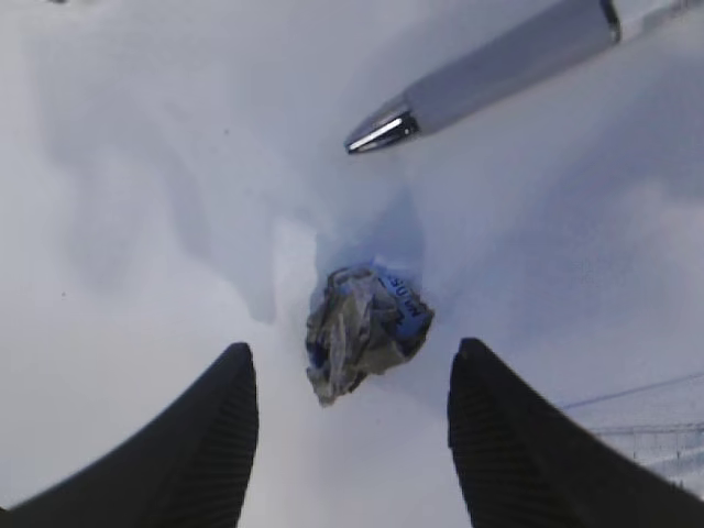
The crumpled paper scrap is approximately 0.030 m in width.
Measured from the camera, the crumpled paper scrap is 0.126 m away.
